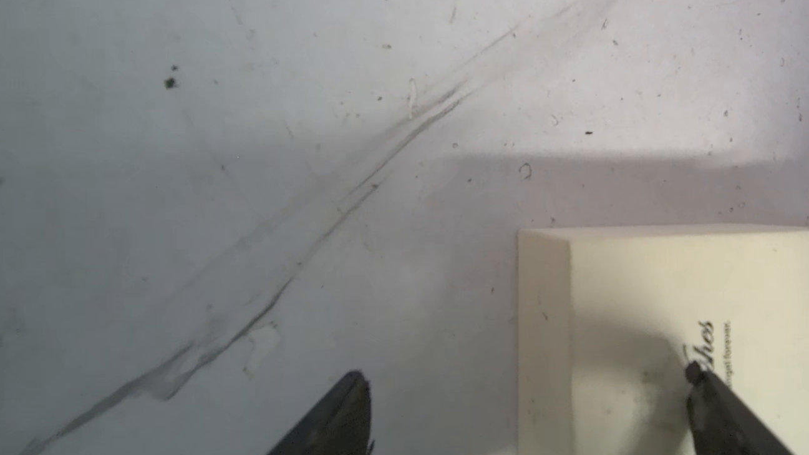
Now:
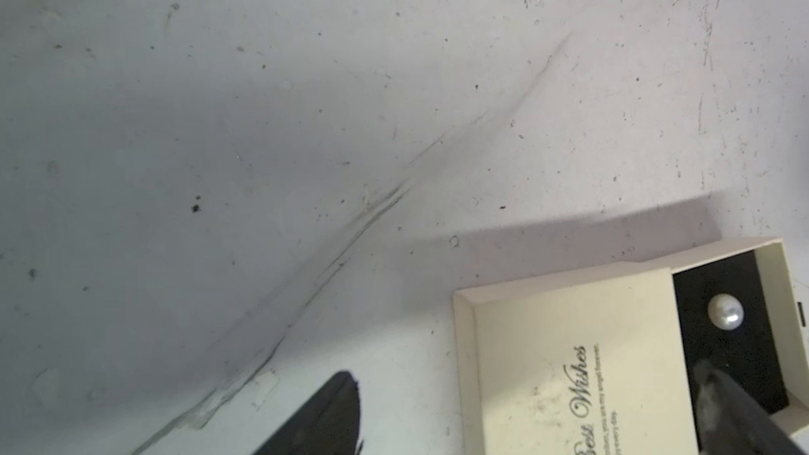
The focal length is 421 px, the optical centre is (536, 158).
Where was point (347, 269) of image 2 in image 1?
[382, 193]
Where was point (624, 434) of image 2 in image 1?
hidden
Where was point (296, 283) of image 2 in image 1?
[312, 205]
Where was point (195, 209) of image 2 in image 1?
[169, 84]
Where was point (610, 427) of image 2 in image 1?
hidden
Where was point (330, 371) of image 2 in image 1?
[354, 331]
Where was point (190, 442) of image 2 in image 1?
[152, 417]
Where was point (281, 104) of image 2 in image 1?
out of view
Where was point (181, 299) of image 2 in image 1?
[145, 211]
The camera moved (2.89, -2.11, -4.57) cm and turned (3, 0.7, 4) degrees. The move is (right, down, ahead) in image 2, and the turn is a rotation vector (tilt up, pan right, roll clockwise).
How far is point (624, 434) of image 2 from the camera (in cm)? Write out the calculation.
In image 1: hidden, so can't triangulate
Depth by eye ≈ 14.6 cm
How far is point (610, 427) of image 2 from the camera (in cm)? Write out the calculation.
In image 1: hidden, so can't triangulate
Depth by eye ≈ 14.5 cm
